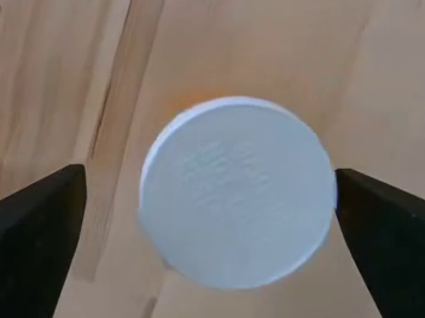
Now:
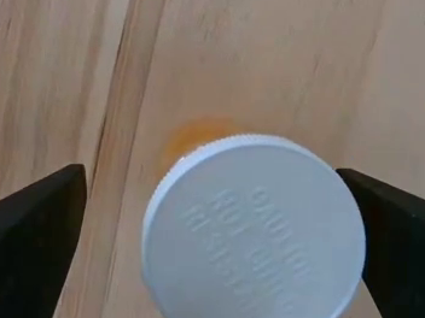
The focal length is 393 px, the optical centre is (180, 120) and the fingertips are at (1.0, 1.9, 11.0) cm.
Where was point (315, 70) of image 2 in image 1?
[308, 47]
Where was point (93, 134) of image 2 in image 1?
[99, 94]
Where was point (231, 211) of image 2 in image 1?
[220, 162]
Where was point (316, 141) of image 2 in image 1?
[306, 113]
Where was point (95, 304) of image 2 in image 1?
[94, 249]
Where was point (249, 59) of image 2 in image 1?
[247, 32]
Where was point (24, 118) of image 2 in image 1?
[34, 77]
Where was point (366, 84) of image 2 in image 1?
[355, 64]
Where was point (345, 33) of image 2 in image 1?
[339, 14]
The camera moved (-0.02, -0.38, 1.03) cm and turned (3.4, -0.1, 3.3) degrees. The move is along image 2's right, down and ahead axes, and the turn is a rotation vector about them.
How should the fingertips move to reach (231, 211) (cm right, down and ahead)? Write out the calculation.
In image 1: (220, 162)
Lens distortion: small
Corrected for the turn = (220, 162) rotated by (-3.4, 0.1, -3.3) degrees = (224, 183)
Disparity in y = 183 − 211 = -28 px
Pixels from centre = 183 − 120 = 63 px
Depth = (focal length × move down − pixels from centre × move ahead) ÷ disparity = (393 × (-0.38) − 63 × 1.03) ÷ (-28) = (-149.34 − 64.89) ÷ (-28) = -214.23 ÷ (-28) = 7.7 cm
Right of the camera = (x − centre x) × depth ÷ focal length = (231 − 180) × 7.7 ÷ 393 = 1.0 cm
Down from the camera = (y − centre y) × depth ÷ focal length = (211 − 120) × 7.7 ÷ 393 = 1.8 cm
Offset = (right, down, depth) − fingertips = (1.0, 1.8, 7.7) − (1.0, 1.9, 11.0) = (0.0, -0.1, -3.3) cm
Between the fingers? maybe
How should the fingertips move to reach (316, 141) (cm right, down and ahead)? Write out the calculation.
In image 1: (306, 113)
Lens distortion: small
Corrected for the turn = (306, 113) rotated by (-3.4, 0.1, -3.3) degrees = (307, 129)
Disparity in y = 129 − 141 = -12 px
Pixels from centre = 129 − 120 = 9 px
Depth = (focal length × move down − pixels from centre × move ahead) ÷ disparity = (393 × (-0.38) − 9 × 1.03) ÷ (-12) = (-149.34 − 9.27) ÷ (-12) = -158.61 ÷ (-12) = 13.2 cm
Right of the camera = (x − centre x) × depth ÷ focal length = (316 − 180) × 13.2 ÷ 393 = 4.6 cm
Down from the camera = (y − centre y) × depth ÷ focal length = (141 − 120) × 13.2 ÷ 393 = 0.7 cm
Offset = (right, down, depth) − fingertips = (4.6, 0.7, 13.2) − (1.0, 1.9, 11.0) = (3.6, -1.2, 2.2) cm
Between the fingers? no
